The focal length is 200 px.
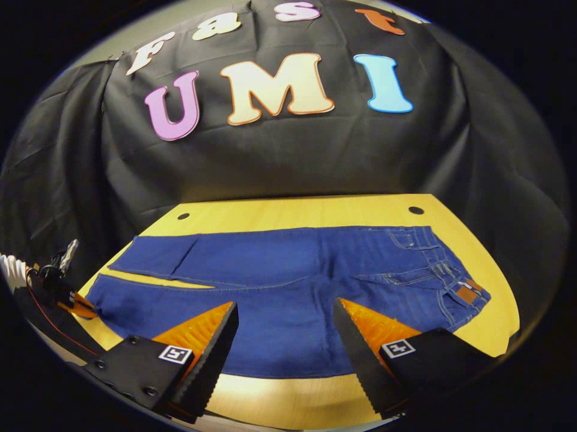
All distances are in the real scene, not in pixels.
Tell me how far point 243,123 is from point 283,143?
0.480 ft

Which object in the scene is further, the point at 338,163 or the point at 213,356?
the point at 338,163

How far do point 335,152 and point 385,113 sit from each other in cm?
23.3

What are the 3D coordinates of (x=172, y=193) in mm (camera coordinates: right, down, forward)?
(-472, -108, 683)

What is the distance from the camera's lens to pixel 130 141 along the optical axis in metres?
0.558

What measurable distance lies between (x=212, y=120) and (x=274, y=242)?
49.2 cm

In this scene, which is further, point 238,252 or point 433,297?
point 238,252

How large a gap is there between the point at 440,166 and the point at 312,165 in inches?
19.02

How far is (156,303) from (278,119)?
0.617m

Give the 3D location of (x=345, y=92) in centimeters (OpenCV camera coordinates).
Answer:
(17.6, -42.5, 44.7)

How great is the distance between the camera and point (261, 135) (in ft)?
1.796

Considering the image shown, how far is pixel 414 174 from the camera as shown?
553 millimetres

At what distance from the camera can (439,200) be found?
1.909ft

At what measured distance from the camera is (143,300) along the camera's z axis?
0.265 metres

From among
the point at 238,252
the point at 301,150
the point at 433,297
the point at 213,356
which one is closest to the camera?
the point at 213,356

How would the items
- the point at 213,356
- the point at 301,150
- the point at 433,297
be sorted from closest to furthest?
the point at 213,356 → the point at 433,297 → the point at 301,150

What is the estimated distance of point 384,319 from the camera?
10.0 centimetres

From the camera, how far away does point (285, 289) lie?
294 millimetres

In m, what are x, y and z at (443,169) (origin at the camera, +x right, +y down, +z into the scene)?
(0.578, -0.201, 0.521)

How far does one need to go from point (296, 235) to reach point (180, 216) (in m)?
0.452

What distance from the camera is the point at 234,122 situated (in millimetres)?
528

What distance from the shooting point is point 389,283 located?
0.890ft

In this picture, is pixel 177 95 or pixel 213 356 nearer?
pixel 213 356
